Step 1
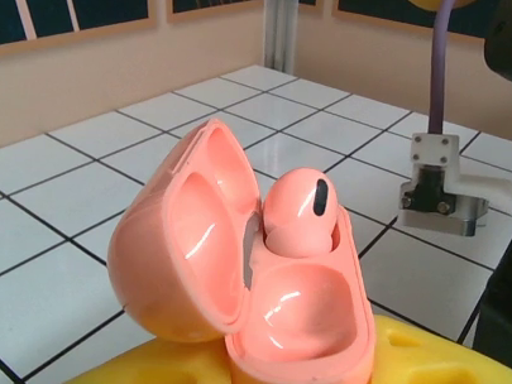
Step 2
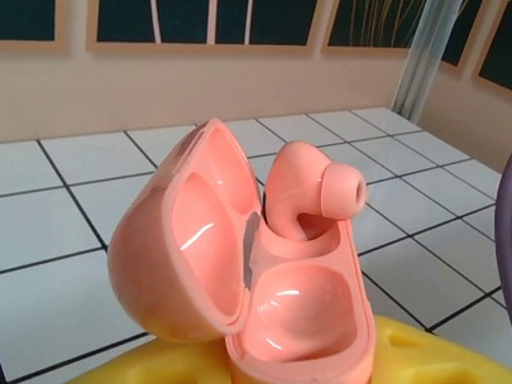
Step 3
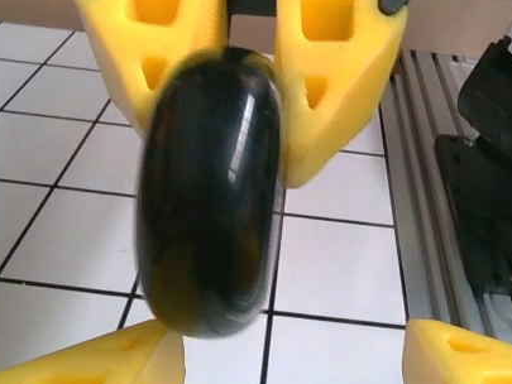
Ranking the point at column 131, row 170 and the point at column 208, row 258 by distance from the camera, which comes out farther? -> the point at column 131, row 170
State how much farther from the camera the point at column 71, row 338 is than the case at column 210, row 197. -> 27.6 centimeters
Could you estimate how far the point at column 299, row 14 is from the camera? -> 9.4 centimeters
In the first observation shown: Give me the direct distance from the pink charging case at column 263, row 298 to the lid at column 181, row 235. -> 1.9 centimeters
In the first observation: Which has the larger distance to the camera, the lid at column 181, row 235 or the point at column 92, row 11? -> the point at column 92, row 11
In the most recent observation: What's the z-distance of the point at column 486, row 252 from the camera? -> 40.5 centimeters
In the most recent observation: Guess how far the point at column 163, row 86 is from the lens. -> 7.5 centimeters
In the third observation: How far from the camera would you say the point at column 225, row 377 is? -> 32.5 centimeters
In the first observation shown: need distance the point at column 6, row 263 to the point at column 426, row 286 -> 33.2 centimeters
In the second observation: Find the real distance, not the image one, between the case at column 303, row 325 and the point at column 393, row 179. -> 60.6 centimeters
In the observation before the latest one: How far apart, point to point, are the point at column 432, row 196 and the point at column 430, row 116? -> 31.6 centimeters
